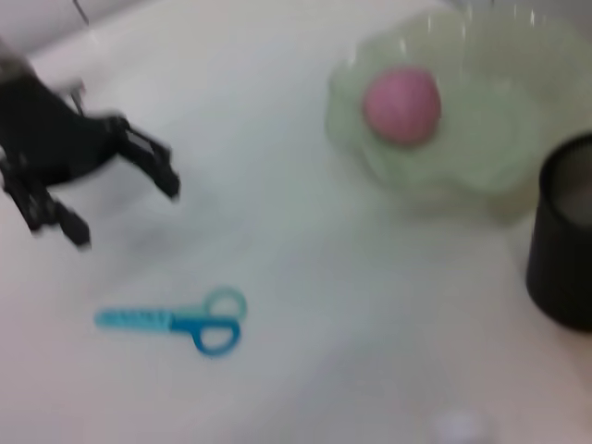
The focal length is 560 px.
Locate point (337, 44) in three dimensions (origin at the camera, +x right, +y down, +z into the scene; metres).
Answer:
(0.039, -0.197, 0.622)

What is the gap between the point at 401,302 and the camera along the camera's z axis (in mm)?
400

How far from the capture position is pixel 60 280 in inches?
19.14

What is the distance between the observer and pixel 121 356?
42.3cm

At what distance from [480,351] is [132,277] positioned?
0.28 meters

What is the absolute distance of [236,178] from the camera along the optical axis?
0.52 meters

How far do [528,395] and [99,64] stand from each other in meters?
0.61

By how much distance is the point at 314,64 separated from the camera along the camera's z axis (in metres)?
0.61

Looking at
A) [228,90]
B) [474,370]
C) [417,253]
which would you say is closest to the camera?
[474,370]

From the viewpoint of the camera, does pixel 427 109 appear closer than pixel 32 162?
No

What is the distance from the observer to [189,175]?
1.761ft

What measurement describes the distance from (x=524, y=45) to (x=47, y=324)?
1.493ft

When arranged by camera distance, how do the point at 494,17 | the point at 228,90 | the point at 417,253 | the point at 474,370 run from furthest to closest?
1. the point at 228,90
2. the point at 494,17
3. the point at 417,253
4. the point at 474,370

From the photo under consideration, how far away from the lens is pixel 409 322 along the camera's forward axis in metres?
0.39

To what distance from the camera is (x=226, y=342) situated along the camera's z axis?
0.41m

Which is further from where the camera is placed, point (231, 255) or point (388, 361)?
point (231, 255)

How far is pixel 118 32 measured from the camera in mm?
748

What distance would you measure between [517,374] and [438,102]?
0.23 m

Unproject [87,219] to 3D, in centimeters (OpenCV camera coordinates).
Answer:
(-20.1, -0.3, 52.8)

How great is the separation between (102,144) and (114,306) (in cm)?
13.4

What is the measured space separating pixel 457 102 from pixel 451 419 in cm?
29.0

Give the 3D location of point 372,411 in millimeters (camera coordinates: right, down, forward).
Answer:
(44, 119, 355)

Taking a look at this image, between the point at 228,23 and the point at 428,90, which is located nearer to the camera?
the point at 428,90
